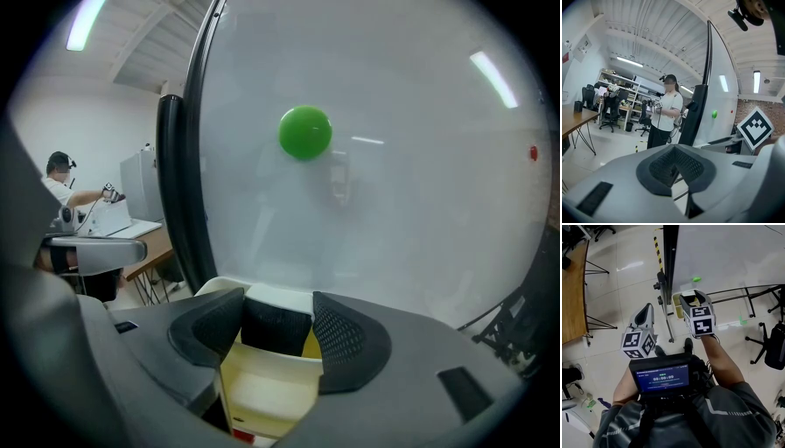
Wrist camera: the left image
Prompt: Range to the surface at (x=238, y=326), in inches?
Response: 3.4 inches, roughly.

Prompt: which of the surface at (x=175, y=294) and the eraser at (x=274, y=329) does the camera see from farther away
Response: The surface at (x=175, y=294) lies farther out.

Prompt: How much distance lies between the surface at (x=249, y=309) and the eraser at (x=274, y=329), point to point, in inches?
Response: Roughly 1.0 inches in a straight line.

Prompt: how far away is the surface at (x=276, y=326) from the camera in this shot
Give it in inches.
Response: Looks like 3.3 inches.

